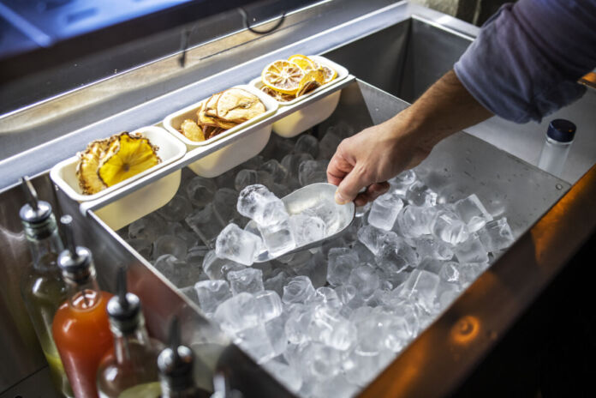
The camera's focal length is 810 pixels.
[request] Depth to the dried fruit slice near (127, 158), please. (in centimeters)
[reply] 99.9 centimeters
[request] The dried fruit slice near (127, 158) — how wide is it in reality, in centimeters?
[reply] 7.5 centimeters
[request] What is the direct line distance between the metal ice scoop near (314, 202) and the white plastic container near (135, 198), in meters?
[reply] 0.261 meters
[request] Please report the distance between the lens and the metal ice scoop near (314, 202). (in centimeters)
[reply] 113.8 centimeters
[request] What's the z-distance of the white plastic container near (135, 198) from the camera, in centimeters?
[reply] 100.4 centimeters
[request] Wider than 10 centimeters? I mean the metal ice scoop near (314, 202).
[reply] no
